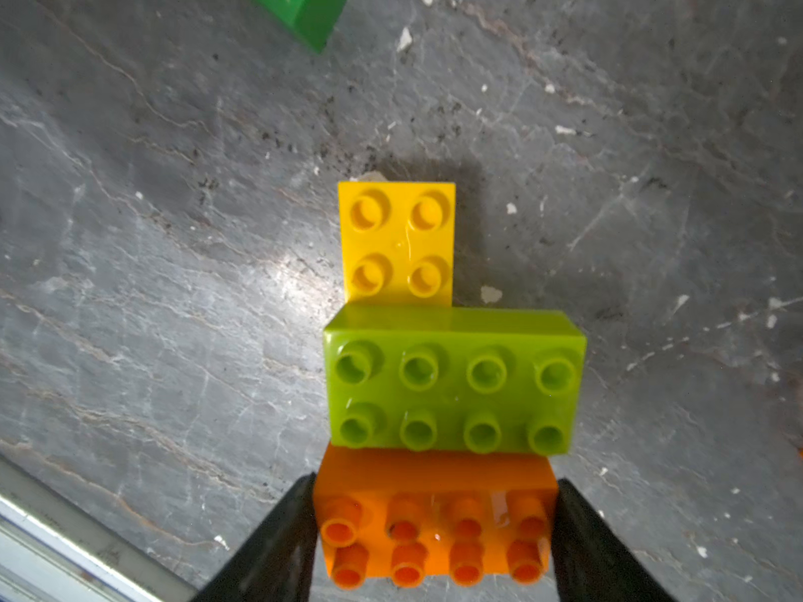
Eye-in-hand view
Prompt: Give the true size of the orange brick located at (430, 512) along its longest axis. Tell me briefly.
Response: 5.9 centimeters or so.

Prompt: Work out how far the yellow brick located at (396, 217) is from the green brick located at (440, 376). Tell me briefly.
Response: Looks like 4.1 centimeters.

